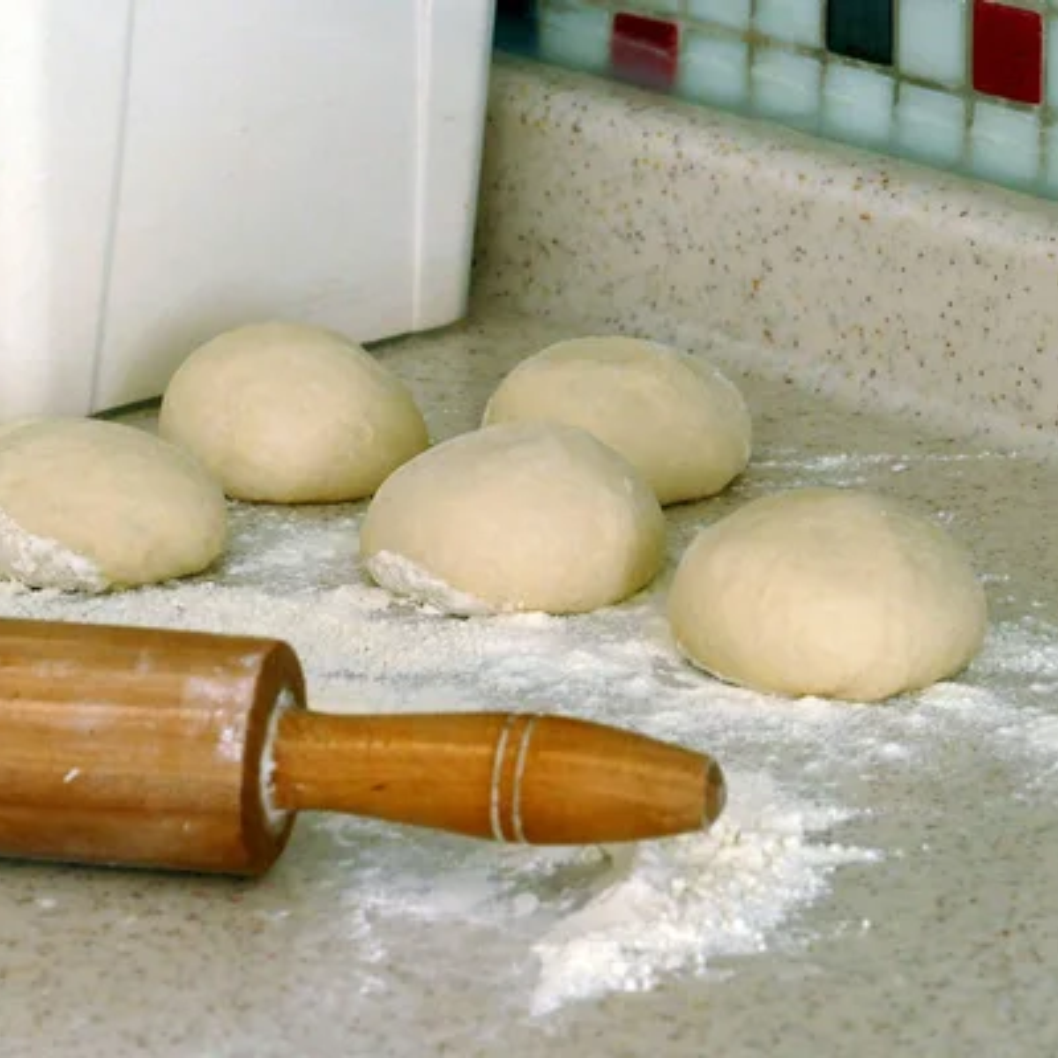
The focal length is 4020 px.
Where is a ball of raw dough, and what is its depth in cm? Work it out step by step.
Position in the image: (826, 599)
Endpoints: (673, 591), (982, 607)
Size in pixels = √((982 − 673)² + (607 − 591)²) = 309 px
Real size ≈ 7.8 cm
Depth = focal length × real size / size in pixels = 4020 × 7.8 / 309 = 101.5 cm
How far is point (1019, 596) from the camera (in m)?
1.080
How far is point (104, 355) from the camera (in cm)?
117.7
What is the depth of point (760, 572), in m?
1.019
